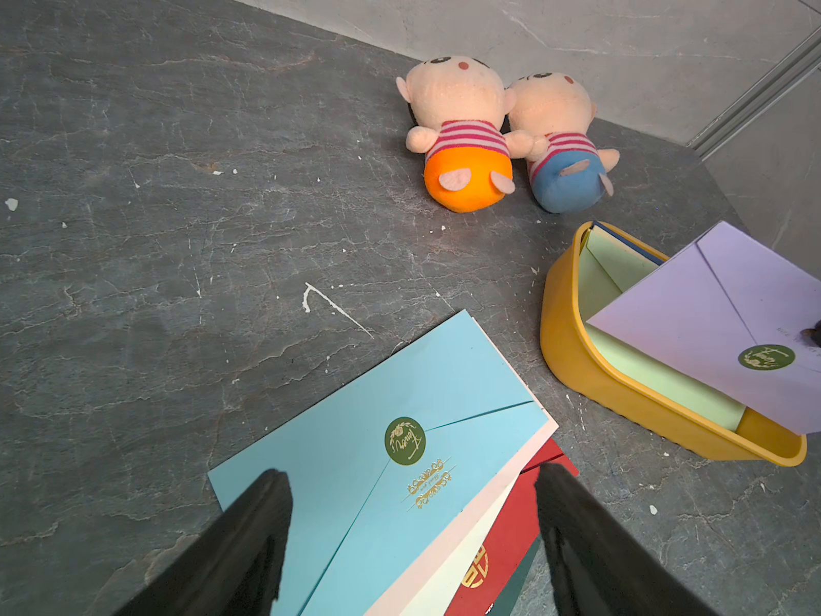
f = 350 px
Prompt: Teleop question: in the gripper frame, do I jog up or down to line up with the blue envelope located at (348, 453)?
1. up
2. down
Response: 2.

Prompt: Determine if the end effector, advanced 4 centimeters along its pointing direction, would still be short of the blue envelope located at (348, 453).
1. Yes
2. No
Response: 1.

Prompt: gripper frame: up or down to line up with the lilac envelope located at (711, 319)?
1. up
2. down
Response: 2.

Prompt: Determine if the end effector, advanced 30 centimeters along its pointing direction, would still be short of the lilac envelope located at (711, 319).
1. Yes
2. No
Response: 2.

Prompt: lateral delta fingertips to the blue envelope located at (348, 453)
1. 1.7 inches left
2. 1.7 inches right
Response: 1.

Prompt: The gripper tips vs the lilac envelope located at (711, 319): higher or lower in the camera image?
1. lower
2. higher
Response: 1.

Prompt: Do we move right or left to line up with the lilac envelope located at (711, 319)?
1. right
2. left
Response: 1.

